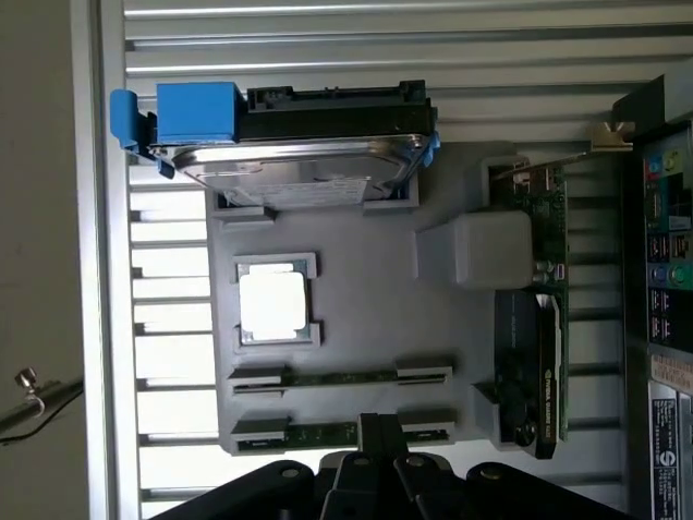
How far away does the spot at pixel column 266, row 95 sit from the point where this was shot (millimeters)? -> 148 millimeters.
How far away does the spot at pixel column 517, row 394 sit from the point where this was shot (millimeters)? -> 249 millimeters.
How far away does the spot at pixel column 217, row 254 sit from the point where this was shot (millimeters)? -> 296 millimeters.
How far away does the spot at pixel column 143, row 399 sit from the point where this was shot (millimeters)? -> 302 millimeters.
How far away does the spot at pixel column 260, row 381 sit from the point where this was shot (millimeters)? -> 273 millimeters.
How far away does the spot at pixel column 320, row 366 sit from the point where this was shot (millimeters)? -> 296 millimeters.
